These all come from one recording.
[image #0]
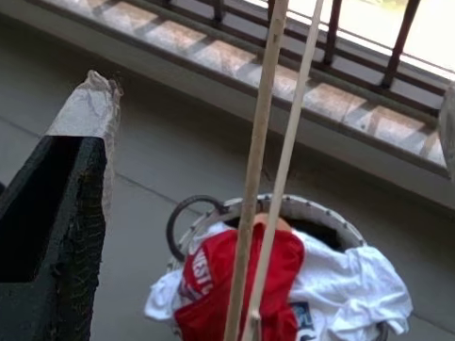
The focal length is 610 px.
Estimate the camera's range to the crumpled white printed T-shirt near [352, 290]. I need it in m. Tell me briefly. 1.0 meters, roughly.
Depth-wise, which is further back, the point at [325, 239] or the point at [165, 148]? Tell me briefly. The point at [165, 148] is more distant.
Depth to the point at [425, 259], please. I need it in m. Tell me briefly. 1.4 meters.
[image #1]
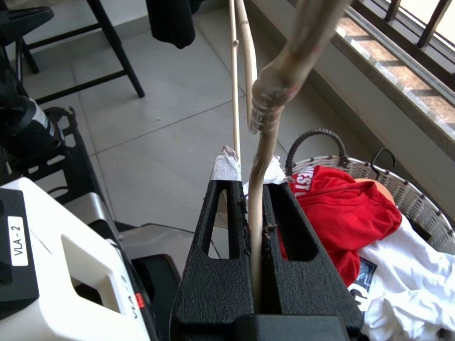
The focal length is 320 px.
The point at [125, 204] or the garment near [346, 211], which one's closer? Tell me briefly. The garment near [346, 211], by the look of it.
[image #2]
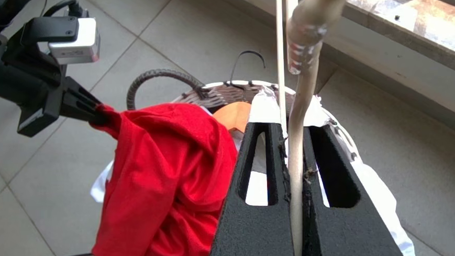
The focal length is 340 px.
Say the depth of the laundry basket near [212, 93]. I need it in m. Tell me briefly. Estimated at 0.5 meters.
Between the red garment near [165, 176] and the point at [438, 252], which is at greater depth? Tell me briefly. Farther: the point at [438, 252]
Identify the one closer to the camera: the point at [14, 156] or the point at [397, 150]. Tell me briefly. The point at [397, 150] is nearer the lens.
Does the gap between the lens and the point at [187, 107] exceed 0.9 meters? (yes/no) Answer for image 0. yes
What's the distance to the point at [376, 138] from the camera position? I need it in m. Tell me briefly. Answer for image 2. Its depth is about 0.7 meters.
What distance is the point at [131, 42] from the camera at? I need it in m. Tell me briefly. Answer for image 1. 1.5 meters or so.
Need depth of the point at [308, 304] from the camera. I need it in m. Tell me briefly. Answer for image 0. Around 1.0 meters.
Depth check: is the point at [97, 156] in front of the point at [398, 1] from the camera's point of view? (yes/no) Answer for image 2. no
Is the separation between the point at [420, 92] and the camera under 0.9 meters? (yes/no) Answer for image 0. no
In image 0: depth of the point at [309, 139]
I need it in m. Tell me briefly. I'd estimate 1.4 meters.
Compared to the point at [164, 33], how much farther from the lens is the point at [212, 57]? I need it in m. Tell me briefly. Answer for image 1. I'd say 0.7 meters.
